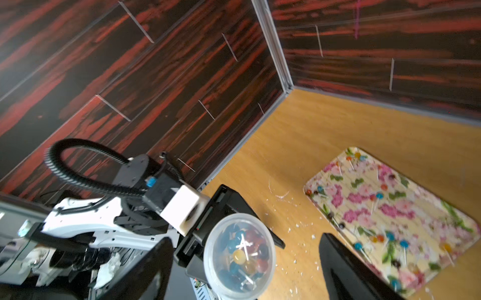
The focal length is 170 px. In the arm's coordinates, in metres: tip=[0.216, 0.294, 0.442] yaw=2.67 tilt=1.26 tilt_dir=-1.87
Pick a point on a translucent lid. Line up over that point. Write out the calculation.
Translucent lid: pixel (239, 251)
Going straight down, the gripper lands at: (273, 262)
Offset right in the image: about -0.026 m
Offset up in the image: about 0.008 m
Image right, in the arm's axes = (cos(yaw), sin(yaw)) = (cos(2.67), sin(2.67)) = (-0.891, 0.454)
Image up, in the arm's axes = (-sin(yaw), cos(yaw)) = (-0.454, -0.891)
Move = offset right * image right + offset up * image up = -0.026 * (-0.891, 0.454) + 0.008 * (-0.454, -0.891) = (0.020, -0.019) m
Goal = tip + move = (0.216, 0.294) + (0.020, -0.019) = (0.236, 0.275) m
Distance to move = sqrt(0.020^2 + (-0.019)^2) = 0.028 m
Lined up before the move (within 0.02 m)? 0.028 >= 0.02, so no
